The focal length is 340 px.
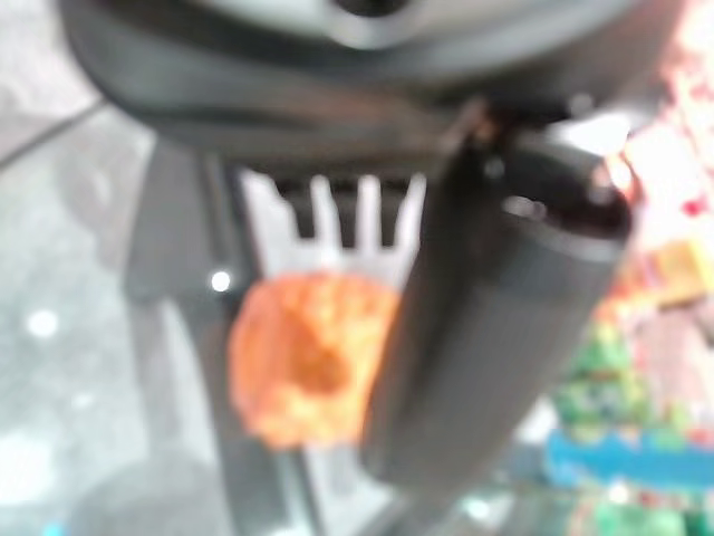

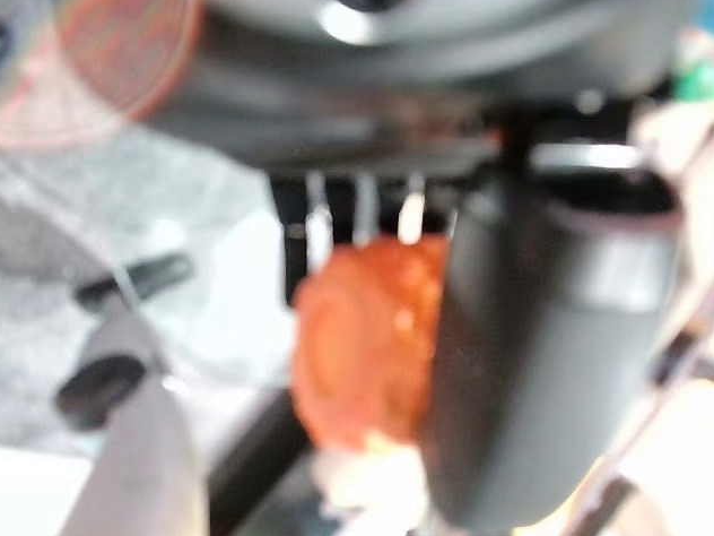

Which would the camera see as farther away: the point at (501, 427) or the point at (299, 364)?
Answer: the point at (299, 364)
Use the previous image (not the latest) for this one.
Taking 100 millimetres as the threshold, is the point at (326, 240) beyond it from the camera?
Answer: yes
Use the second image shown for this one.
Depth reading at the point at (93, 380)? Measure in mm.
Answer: around 312 millimetres
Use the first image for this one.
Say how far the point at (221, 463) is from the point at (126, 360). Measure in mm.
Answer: around 67 millimetres
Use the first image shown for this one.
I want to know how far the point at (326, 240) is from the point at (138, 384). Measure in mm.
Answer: around 148 millimetres
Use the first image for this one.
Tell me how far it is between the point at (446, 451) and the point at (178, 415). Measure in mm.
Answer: around 148 millimetres
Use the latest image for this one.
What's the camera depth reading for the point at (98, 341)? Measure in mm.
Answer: around 397 millimetres
